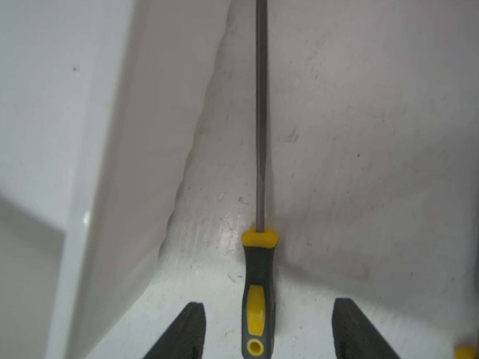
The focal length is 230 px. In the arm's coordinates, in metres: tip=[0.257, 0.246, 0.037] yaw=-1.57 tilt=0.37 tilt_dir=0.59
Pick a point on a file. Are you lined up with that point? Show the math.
File: at (259, 272)
Spot straight below the gripper: (252, 281)
Error right in the image ≈ 0.003 m
Error up in the image ≈ 0.004 m
Image right, in the arm's axes = (cos(yaw), sin(yaw)) = (cos(-1.57), sin(-1.57)) = (0.001, -1.000)
Image up, in the arm's axes = (-sin(yaw), cos(yaw)) = (1.000, 0.001)
Move = error right · image right + error up · image up = 0.003 · (0.001, -1.000) + 0.004 · (1.000, 0.001) = (0.004, -0.003) m
Goal = tip + move = (0.257, 0.246) + (0.004, -0.003) = (0.261, 0.243) m
Distance to move = √(0.004² + (-0.003)²) = 0.005 m
Lined up (within 0.02 m)? 0.005 < 0.02, so yes
